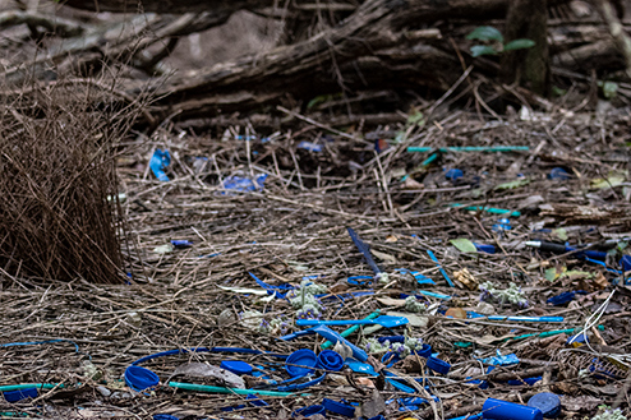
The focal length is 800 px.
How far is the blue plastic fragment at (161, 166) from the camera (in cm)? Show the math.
Endpoints: (162, 147), (159, 180)
Real size: about 20.0 cm
Apparent size = sqrt((162 - 159)^2 + (180 - 147)^2) = 33 px
Depth = focal length * real size / apparent size = 800 * 20.0 / 33 = 484.8 cm
